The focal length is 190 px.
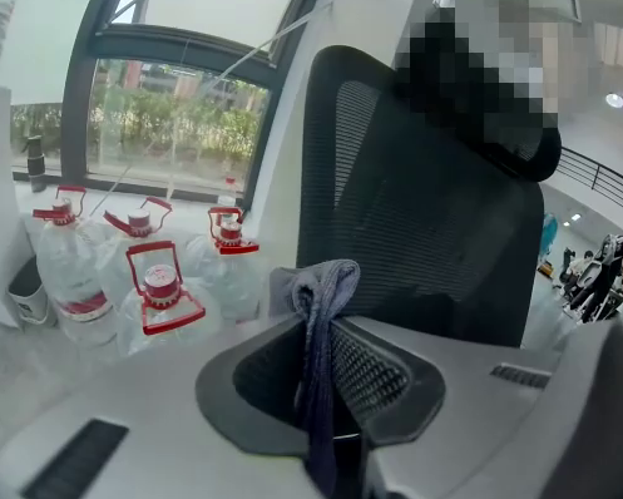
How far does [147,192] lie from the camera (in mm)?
734

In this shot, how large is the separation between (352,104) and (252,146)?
32.26 inches

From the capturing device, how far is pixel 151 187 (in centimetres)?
73.4

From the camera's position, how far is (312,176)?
173 mm

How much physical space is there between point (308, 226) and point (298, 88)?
576 millimetres

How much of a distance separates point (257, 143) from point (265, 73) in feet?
1.070

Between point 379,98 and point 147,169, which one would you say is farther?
point 147,169

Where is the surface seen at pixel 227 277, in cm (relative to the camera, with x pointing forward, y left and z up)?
(54.8, 24.9, -8.8)

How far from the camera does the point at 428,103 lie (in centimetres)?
17.2

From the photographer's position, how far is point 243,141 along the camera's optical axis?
0.815m

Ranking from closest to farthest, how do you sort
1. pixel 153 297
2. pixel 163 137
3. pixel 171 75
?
pixel 153 297, pixel 171 75, pixel 163 137

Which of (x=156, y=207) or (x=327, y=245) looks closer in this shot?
(x=327, y=245)

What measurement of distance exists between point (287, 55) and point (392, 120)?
0.816 m

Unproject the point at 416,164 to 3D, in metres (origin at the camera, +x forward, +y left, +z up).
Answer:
(0.202, -0.131, 0.101)

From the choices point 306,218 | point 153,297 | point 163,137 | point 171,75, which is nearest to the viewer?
point 306,218

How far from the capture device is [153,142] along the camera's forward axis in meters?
0.653

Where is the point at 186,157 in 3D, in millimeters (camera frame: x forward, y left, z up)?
(760, 613, 429)

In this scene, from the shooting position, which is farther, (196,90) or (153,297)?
(196,90)

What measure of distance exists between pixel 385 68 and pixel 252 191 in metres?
0.846

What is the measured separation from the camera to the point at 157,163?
717mm

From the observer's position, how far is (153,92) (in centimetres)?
51.7

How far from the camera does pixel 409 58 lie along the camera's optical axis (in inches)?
5.17

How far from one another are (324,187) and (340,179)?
0.79 inches
